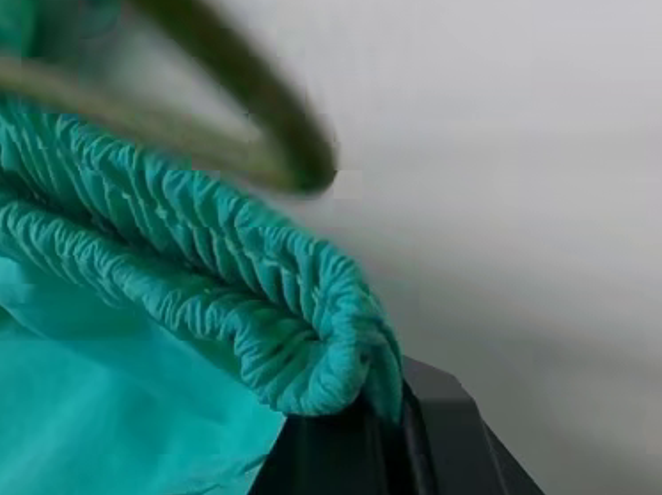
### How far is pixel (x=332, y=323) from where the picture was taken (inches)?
Approx. 2.9 inches

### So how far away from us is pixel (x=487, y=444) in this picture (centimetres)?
Approx. 6.8 centimetres

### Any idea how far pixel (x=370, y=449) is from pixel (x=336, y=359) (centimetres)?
Approx. 0.9 centimetres

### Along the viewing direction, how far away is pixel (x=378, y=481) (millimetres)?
Approx. 65 millimetres

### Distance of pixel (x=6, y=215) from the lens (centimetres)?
Approx. 8.4 centimetres

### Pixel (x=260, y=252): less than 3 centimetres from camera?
No

